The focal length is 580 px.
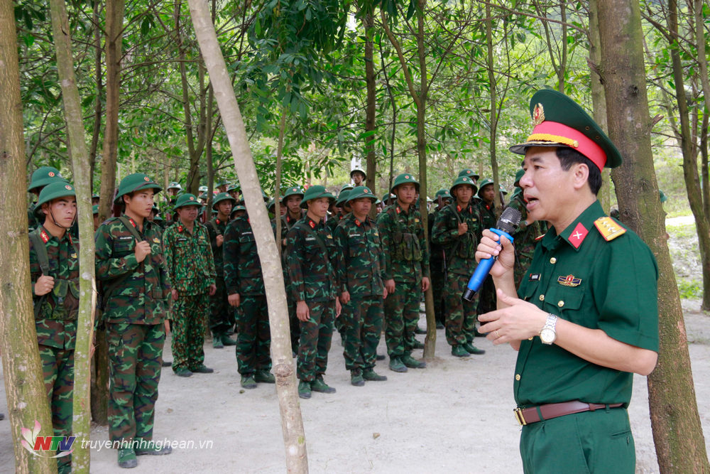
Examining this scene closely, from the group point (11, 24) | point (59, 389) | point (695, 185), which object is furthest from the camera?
point (695, 185)

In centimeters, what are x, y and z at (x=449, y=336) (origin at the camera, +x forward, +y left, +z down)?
(771, -126, 133)

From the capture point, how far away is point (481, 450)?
4.45 meters

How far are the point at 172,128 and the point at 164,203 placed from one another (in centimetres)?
181

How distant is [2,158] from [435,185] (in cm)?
1621

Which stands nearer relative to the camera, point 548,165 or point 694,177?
point 548,165

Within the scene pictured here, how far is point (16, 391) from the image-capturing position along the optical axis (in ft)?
8.77

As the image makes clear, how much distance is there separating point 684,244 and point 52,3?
53.6 feet

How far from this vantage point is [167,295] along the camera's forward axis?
4879mm

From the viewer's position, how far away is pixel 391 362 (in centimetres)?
708

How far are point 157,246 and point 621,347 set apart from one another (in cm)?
399

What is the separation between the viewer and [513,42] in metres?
6.68

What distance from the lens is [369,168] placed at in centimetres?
853

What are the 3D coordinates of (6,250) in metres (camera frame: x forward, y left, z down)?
(2.68, 1.62, 0.06)

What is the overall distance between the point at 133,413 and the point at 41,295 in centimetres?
125

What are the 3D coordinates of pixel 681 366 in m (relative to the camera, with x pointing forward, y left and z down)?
(2.80, -1.58, 0.63)

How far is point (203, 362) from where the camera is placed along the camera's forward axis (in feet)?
24.6

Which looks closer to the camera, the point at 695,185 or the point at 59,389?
the point at 59,389

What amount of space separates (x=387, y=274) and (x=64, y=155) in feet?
15.8

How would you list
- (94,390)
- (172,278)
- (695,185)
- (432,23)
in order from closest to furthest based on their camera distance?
1. (94,390)
2. (172,278)
3. (695,185)
4. (432,23)

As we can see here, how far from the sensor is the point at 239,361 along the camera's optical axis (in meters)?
6.49

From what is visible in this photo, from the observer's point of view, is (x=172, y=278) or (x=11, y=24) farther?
(x=172, y=278)

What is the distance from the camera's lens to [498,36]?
11.7 m
